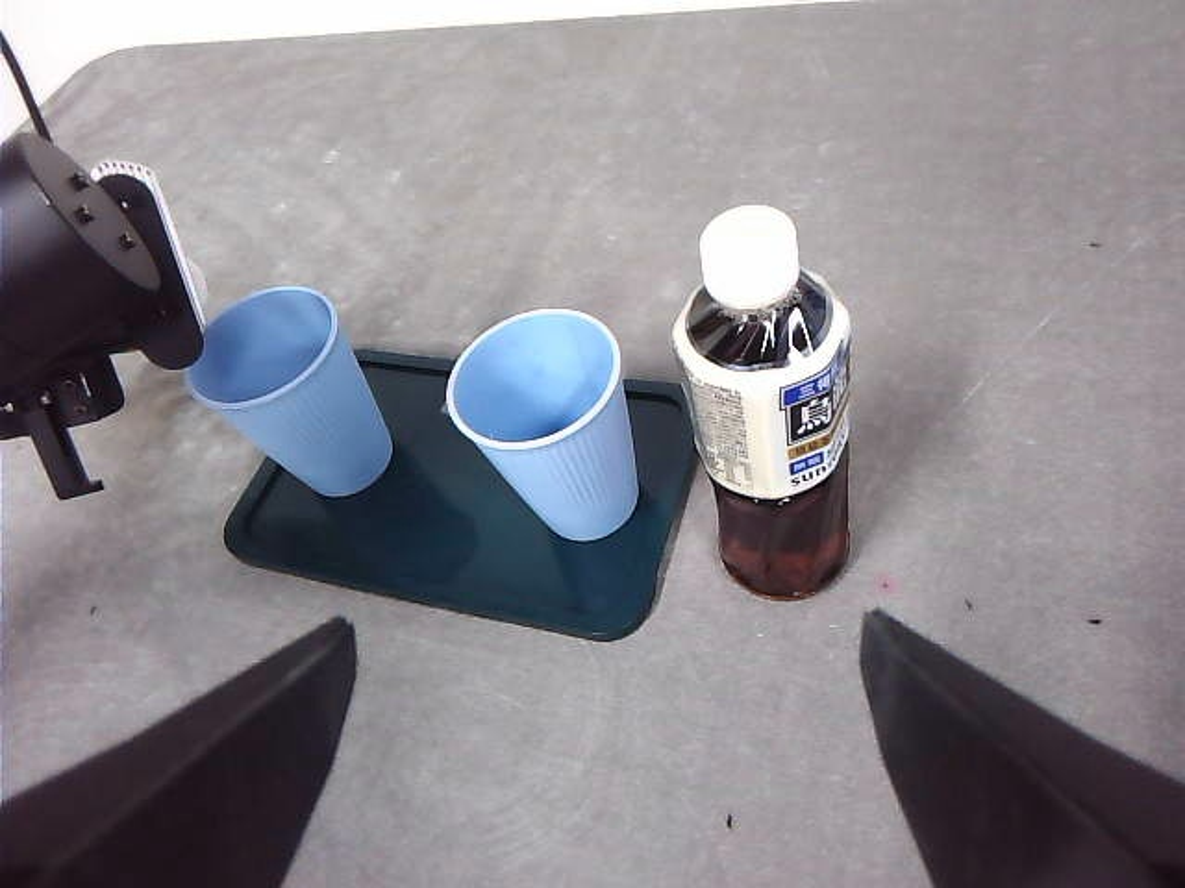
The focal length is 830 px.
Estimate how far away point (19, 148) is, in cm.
29.9
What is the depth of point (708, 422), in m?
0.309
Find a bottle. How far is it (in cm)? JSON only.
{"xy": [763, 333], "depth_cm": 27.6}
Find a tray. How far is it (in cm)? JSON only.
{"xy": [437, 535], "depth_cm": 47.0}
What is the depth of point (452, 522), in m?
0.473
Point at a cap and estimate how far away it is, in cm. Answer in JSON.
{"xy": [750, 241], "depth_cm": 26.2}
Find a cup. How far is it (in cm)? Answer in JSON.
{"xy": [323, 444], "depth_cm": 45.4}
